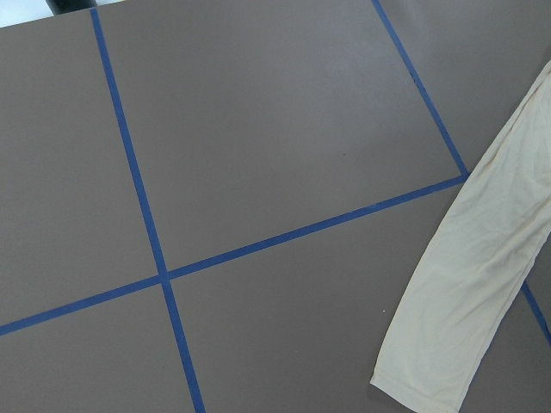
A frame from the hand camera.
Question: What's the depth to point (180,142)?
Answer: From the viewpoint of this photo, point (180,142) is 20.0 inches away.

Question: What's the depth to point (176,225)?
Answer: From the viewpoint of this photo, point (176,225) is 18.7 inches away.

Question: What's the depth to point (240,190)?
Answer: From the viewpoint of this photo, point (240,190) is 19.5 inches away.

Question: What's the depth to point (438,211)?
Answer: From the viewpoint of this photo, point (438,211) is 19.8 inches away.

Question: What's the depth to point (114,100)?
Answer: From the viewpoint of this photo, point (114,100) is 20.4 inches away.

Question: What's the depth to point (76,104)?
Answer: From the viewpoint of this photo, point (76,104) is 20.2 inches away.

